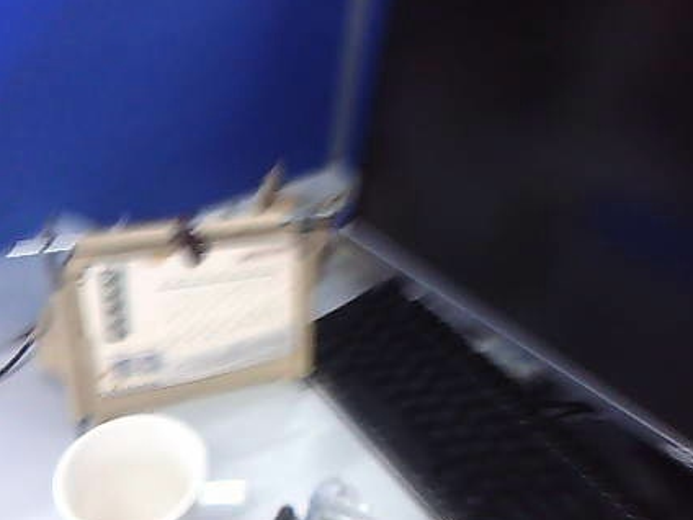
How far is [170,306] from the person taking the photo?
0.602 metres

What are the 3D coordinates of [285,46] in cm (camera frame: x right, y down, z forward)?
(-6.6, -22.9, 79.1)

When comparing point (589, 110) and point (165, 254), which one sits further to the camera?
point (165, 254)

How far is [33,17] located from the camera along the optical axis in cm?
60.0

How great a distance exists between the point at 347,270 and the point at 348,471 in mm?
227

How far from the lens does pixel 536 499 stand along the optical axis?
56.3cm

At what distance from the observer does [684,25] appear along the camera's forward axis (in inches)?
15.22

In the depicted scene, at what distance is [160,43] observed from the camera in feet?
2.260

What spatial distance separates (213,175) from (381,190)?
30.7 cm

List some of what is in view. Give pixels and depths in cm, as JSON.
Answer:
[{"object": "white cup", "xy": [134, 504], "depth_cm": 48.6}]

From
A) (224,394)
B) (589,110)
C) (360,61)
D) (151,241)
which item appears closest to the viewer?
(589,110)

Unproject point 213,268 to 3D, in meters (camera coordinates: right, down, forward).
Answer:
(-0.107, 0.007, 0.603)

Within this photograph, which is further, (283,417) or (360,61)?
(360,61)

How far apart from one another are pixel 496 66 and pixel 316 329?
0.311 m

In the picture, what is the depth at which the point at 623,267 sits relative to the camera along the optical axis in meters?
0.471

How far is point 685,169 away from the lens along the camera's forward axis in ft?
1.376

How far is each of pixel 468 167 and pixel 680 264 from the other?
15.4 cm

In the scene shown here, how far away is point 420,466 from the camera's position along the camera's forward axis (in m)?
0.586
